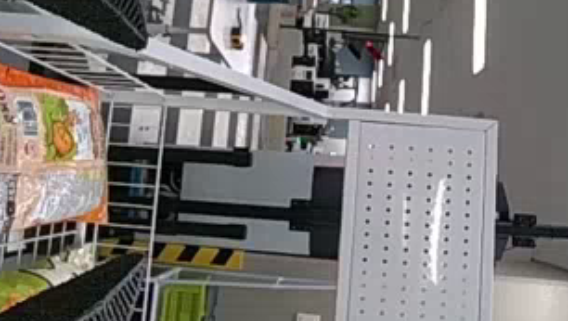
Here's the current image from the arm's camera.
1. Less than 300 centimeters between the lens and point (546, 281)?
Yes
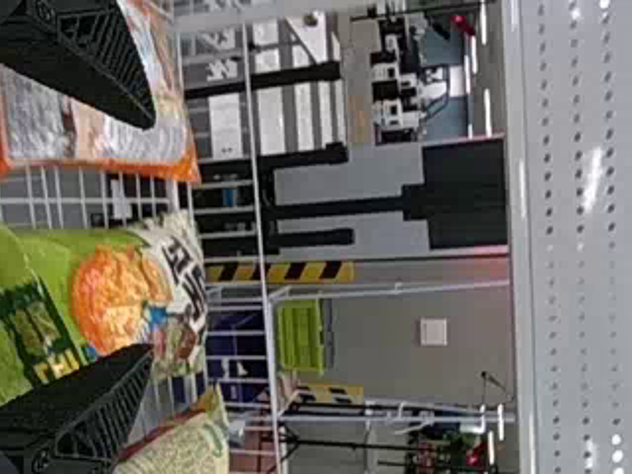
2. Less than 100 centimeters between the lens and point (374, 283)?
No
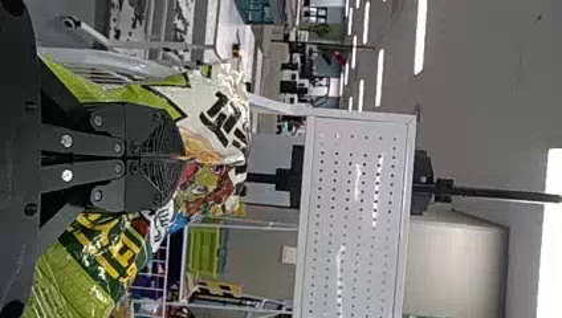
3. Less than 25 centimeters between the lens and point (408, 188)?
No
